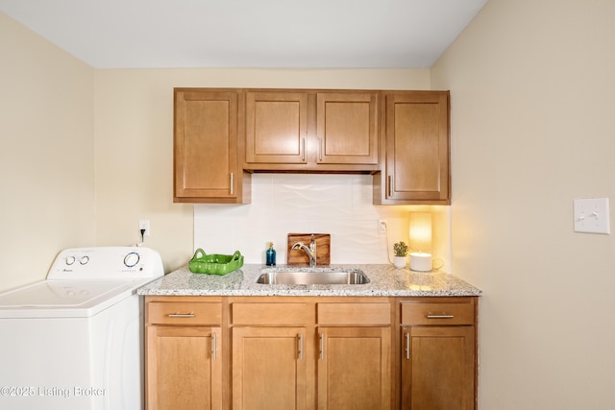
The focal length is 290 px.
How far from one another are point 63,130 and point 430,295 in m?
2.57

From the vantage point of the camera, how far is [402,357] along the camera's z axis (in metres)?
1.61

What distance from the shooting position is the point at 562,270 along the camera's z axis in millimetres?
1049

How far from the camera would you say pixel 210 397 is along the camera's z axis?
161 centimetres

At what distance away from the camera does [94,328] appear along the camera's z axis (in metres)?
1.33

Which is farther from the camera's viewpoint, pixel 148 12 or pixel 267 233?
pixel 267 233

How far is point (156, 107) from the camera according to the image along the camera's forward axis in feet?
7.39

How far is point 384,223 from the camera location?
2.25 m

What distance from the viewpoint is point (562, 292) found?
1.05 m

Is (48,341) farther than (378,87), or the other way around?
(378,87)

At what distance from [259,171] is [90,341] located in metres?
1.38

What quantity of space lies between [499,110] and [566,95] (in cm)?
39

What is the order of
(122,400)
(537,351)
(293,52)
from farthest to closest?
(293,52), (122,400), (537,351)

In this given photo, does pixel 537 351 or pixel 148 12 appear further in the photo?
pixel 148 12

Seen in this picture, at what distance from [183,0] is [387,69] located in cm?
148

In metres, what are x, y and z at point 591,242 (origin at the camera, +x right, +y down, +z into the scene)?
(0.93, 0.12, 0.94)

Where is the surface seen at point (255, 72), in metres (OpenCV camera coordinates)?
(-0.41, -1.03, 2.24)

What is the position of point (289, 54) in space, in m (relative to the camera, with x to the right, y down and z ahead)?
(-0.13, -1.07, 2.04)

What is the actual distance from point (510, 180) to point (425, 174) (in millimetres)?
609

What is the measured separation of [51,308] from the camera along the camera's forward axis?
130 cm

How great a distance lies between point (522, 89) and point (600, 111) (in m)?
0.40

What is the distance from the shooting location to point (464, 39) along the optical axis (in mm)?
1748

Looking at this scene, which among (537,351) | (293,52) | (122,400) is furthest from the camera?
(293,52)
